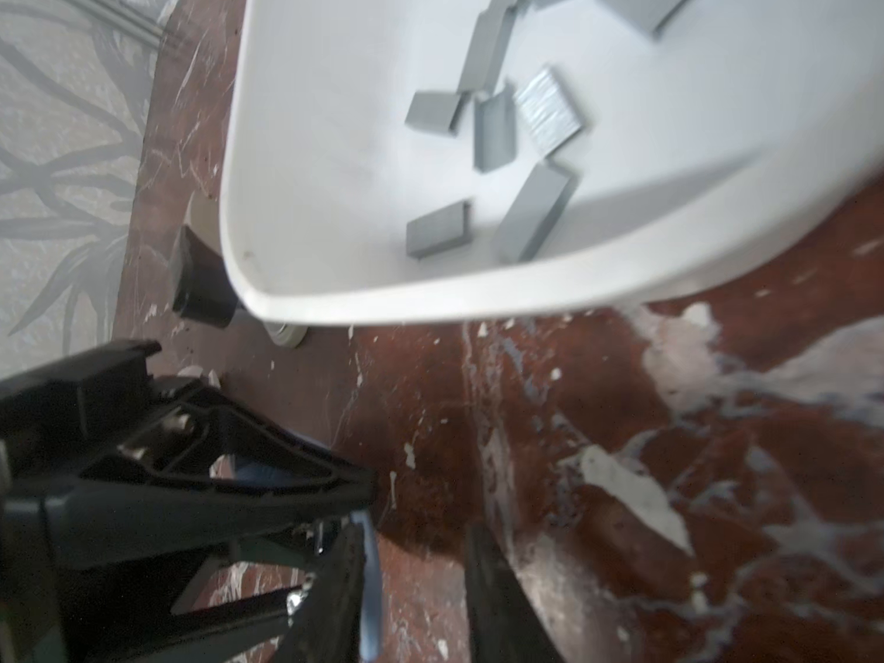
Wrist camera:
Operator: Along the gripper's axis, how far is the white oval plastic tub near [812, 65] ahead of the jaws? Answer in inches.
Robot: 1.2
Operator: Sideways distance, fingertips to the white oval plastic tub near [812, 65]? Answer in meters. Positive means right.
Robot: 0.083
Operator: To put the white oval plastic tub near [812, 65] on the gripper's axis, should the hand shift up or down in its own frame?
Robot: up
